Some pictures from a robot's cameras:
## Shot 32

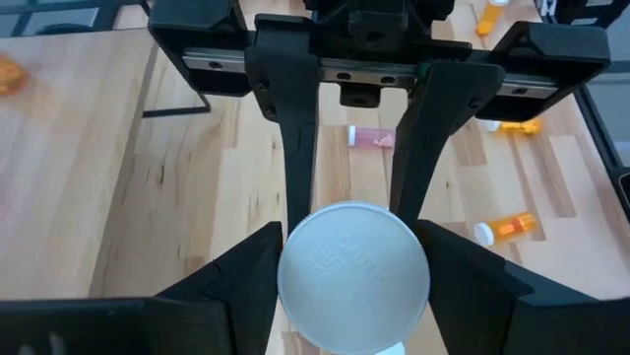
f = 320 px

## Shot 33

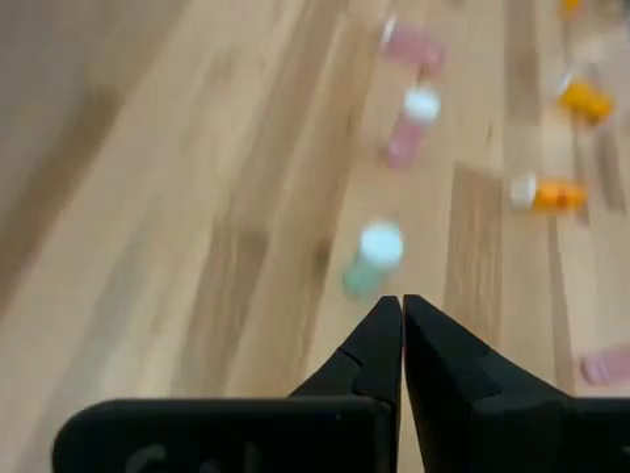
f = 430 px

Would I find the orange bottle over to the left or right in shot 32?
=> left
